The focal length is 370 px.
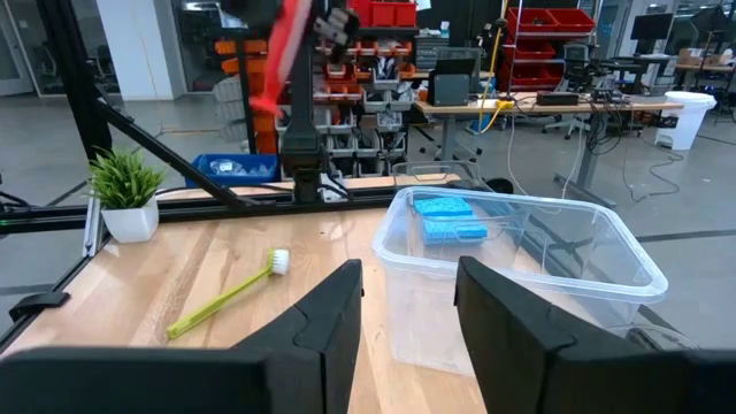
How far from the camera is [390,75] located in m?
2.249

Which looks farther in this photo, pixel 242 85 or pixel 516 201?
pixel 242 85

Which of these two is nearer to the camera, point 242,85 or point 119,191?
point 119,191

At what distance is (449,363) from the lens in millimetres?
400

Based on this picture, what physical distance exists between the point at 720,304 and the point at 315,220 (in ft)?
7.055

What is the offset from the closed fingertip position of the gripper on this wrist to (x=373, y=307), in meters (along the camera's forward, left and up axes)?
(0.393, 0.006, -0.114)

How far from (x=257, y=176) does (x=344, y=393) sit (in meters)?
2.396

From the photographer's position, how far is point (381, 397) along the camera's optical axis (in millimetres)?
376

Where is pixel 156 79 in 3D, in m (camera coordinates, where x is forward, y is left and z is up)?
(5.038, 2.910, 1.763)

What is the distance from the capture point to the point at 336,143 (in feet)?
7.783

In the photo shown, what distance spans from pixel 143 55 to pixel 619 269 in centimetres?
597.9

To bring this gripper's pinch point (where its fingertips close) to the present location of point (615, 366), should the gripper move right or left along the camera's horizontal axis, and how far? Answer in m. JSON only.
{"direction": "right", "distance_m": 0.020}

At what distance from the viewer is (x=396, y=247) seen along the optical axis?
41.3 centimetres

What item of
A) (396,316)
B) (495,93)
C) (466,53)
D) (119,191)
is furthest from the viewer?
(495,93)

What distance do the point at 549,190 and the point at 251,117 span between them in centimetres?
235.5

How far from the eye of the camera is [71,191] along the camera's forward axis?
2882 mm

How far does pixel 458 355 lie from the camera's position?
0.391m

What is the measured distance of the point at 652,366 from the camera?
40mm

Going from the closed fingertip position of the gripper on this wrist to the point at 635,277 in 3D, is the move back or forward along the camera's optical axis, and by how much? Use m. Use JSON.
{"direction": "forward", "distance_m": 0.225}

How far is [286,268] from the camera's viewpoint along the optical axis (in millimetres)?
585

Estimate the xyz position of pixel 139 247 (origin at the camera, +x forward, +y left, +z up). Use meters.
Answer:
(0.639, 0.399, -0.067)

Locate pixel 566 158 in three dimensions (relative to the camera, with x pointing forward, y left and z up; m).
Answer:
(3.724, -1.975, 0.513)

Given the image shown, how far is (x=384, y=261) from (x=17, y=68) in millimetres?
7072

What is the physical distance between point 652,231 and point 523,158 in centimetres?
146.9

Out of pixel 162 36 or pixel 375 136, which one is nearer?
pixel 375 136

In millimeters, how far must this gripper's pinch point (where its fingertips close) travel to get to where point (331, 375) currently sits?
49

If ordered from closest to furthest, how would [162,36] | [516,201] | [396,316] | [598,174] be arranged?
[396,316] → [516,201] → [598,174] → [162,36]
